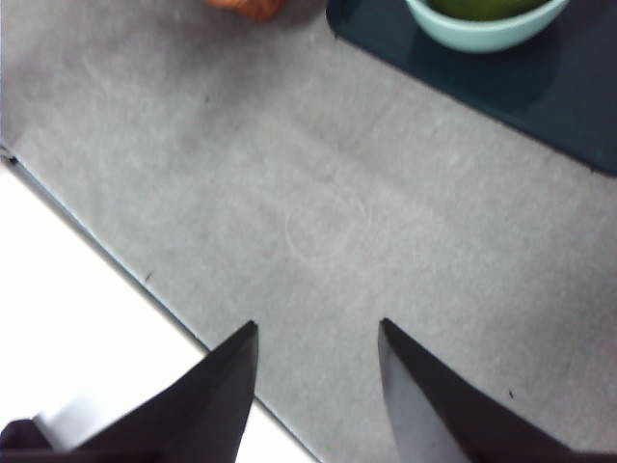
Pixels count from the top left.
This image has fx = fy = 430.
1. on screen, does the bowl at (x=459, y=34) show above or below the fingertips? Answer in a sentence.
In the photo, the bowl at (x=459, y=34) is above the fingertips.
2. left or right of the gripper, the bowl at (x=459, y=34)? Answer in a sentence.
Horizontally, the bowl at (x=459, y=34) is offset from the gripper to the right.
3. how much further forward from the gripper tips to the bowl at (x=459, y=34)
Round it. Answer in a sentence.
Along the gripper's pointing direction, the bowl at (x=459, y=34) lies ahead of the fingertips by 20 cm.
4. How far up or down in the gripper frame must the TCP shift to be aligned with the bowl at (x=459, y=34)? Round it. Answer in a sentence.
The gripper's vertical error to the bowl at (x=459, y=34), expressed in its own frame, is 9 cm up.
